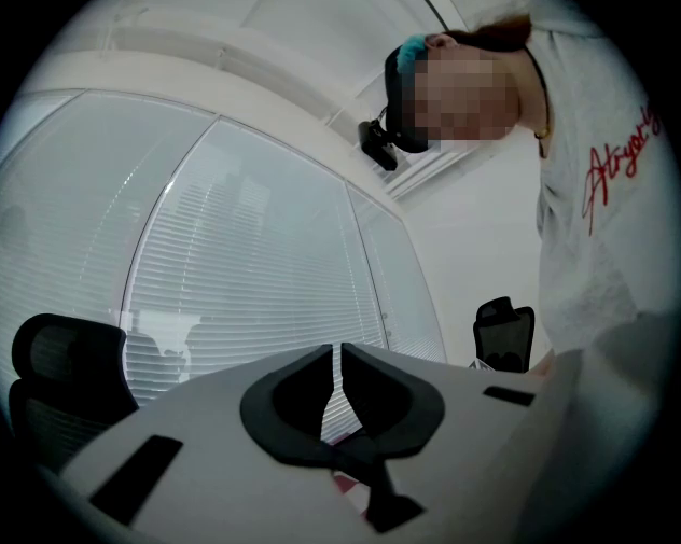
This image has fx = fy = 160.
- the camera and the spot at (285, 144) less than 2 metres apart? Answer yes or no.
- Yes
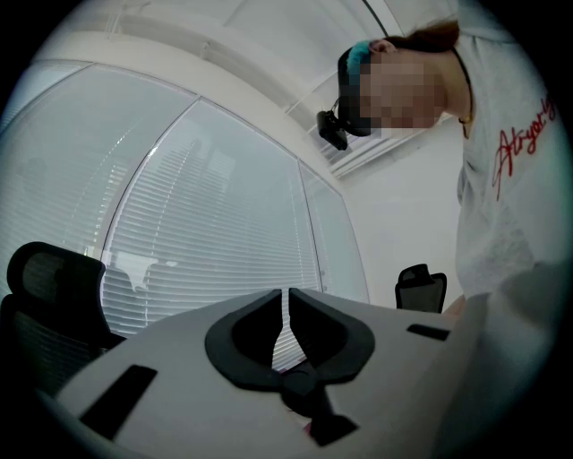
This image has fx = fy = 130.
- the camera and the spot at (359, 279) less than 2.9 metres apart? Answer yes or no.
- Yes
